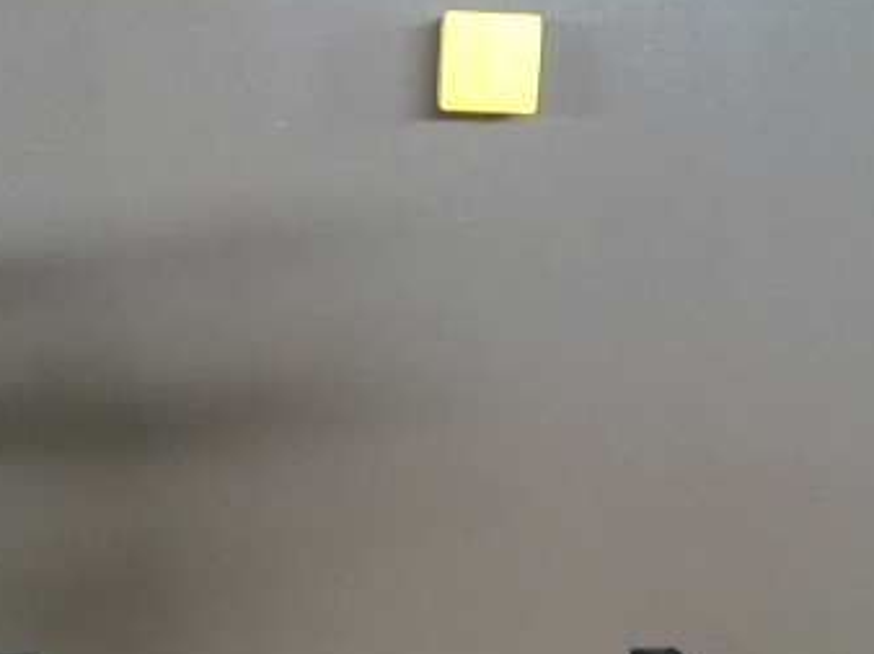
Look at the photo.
1. width of the yellow block?
Close to 5.0 cm.
